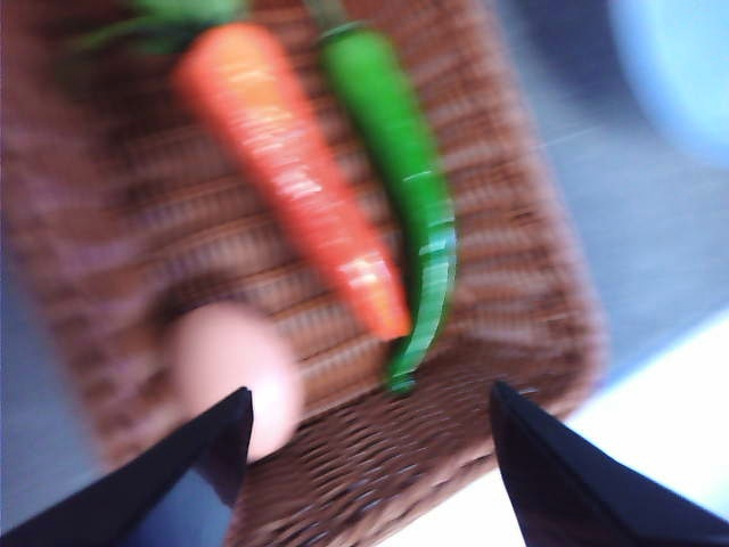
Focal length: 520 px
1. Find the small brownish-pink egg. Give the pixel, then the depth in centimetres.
(235,370), 18.7 cm
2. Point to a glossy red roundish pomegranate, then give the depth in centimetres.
can't see any glossy red roundish pomegranate
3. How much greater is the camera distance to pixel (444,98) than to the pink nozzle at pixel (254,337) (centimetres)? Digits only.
not in view
